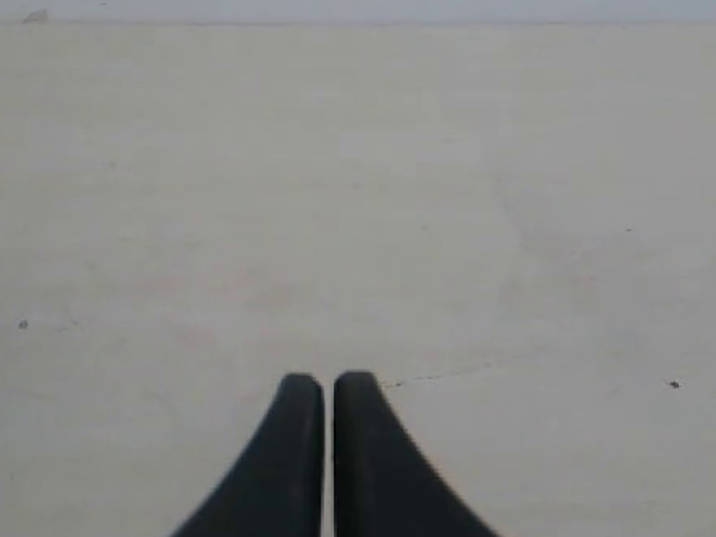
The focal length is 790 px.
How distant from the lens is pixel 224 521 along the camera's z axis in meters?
0.077

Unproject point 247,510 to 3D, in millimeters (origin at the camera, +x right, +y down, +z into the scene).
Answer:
(-11, 23, 79)

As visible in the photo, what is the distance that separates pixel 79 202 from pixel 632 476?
11.96 inches

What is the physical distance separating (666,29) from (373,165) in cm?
33.0

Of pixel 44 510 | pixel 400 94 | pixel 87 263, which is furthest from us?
pixel 400 94

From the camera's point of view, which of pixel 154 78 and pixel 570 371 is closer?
pixel 570 371

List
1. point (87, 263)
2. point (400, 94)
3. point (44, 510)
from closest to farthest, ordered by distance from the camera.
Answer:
point (44, 510)
point (87, 263)
point (400, 94)

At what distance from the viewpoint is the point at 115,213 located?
16.56 inches

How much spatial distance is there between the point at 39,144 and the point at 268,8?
0.247 metres

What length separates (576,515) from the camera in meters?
0.286

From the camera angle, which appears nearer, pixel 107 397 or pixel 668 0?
pixel 107 397

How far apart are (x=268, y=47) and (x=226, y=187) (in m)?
0.201

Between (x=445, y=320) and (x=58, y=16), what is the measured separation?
46.1 centimetres

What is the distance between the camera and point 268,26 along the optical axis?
0.633m

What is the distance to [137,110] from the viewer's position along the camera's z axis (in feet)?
1.689

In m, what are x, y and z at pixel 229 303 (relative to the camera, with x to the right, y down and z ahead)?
(-0.059, 0.016, 0.366)

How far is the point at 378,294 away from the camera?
37.5cm

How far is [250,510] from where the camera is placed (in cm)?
7.9

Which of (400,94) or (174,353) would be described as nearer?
(174,353)

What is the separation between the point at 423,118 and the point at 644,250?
0.172 metres

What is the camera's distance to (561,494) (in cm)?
29.2

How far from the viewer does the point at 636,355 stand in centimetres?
34.8

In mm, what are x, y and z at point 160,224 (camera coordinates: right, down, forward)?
(-104, -23, 414)
